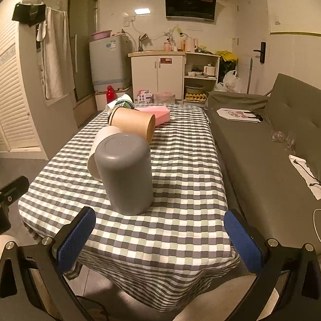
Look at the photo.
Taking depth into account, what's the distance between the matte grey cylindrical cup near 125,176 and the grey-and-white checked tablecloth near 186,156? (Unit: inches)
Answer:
7.2 inches
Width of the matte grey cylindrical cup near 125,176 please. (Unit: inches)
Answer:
2.5 inches
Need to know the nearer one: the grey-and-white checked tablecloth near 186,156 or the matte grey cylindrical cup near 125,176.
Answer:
the matte grey cylindrical cup
